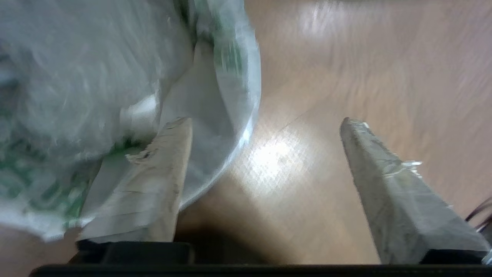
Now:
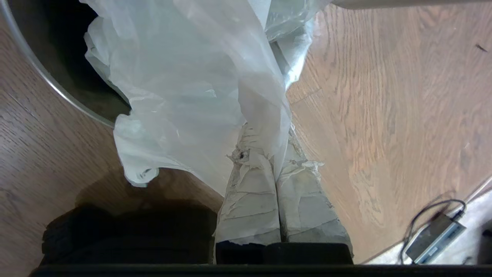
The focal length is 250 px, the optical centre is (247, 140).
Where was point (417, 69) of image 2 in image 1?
[447, 57]
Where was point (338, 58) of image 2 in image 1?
[347, 59]
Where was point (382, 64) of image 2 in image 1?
[402, 58]
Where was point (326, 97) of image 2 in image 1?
[339, 103]
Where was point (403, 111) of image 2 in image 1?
[435, 107]
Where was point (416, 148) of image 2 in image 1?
[456, 146]
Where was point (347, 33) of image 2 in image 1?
[355, 30]
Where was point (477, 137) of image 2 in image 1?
out of view
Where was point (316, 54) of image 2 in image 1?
[321, 58]
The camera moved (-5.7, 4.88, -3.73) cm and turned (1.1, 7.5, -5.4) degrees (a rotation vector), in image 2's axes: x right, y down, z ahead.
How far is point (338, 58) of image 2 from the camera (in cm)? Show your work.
Same point in image 1: (347, 59)
Lens distortion: small
With the camera's turn undone = (347, 59) rotated by (-1.1, -7.5, 5.4) degrees = (317, 75)
Shift in x = 317 - 338 = -21 px
Pixels from centre = 317 - 247 = 70 px
Depth = (focal length * move right - pixels from centre * move ahead) / shift = (250 * (-5.7) - 70 * (-3.73)) / (-21) = (-1425 - (-261.1)) / (-21) = -1163.9 / (-21) = 55.4 cm
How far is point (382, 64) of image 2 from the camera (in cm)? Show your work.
Same point in image 1: (402, 58)
Lens distortion: small
With the camera's turn undone = (402, 58) rotated by (-1.1, -7.5, 5.4) degrees = (365, 81)
Shift in x = 365 - 382 = -17 px
Pixels from centre = 365 - 247 = 118 px
Depth = (focal length * move right - pixels from centre * move ahead) / shift = (250 * (-5.7) - 118 * (-3.73)) / (-17) = (-1425 - (-440.14)) / (-17) = -984.86 / (-17) = 57.9 cm
